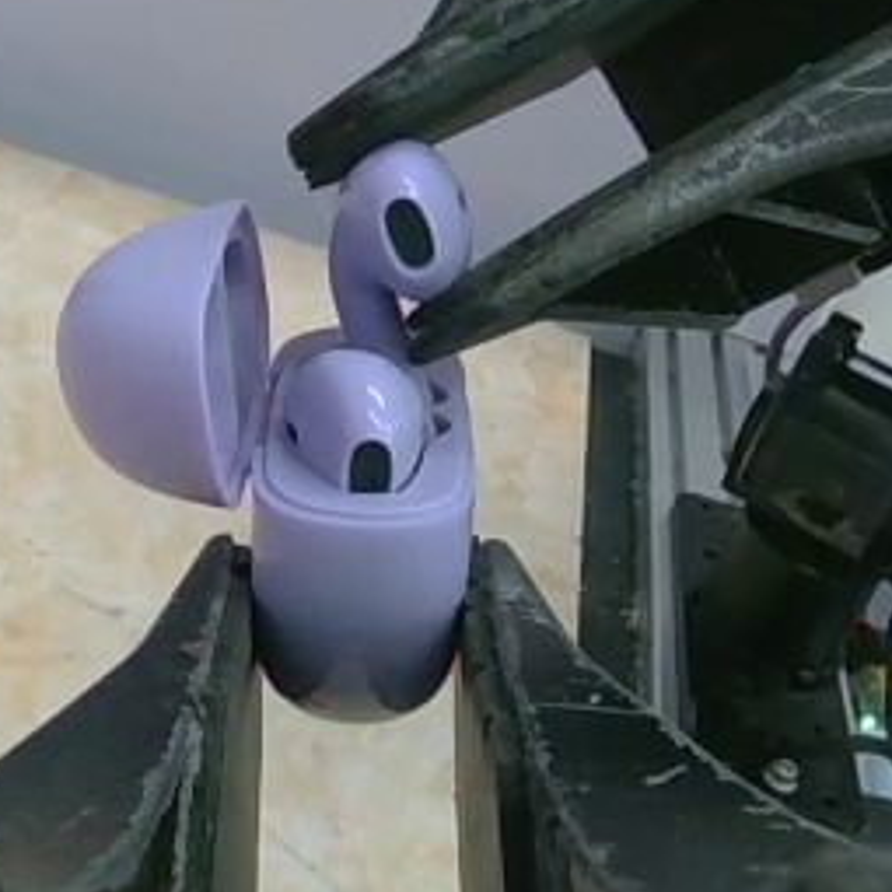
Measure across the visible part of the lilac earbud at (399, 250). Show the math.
Real span ≈ 1.3 cm
Endpoints: (330, 238), (468, 263)
Apparent span = √((468 − 330)² + (263 − 238)²) = 140 px
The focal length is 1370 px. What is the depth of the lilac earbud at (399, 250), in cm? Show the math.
Distance = focal length × real span ÷ apparent span = 1370 × 1.3 ÷ 140 = 12.7 cm
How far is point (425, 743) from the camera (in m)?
0.50
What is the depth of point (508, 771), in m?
0.09
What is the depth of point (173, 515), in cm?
56.7
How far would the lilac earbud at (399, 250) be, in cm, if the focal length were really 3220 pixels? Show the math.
Distance = focal length × real span ÷ apparent span = 3220 × 1.3 ÷ 140 = 29.9 cm
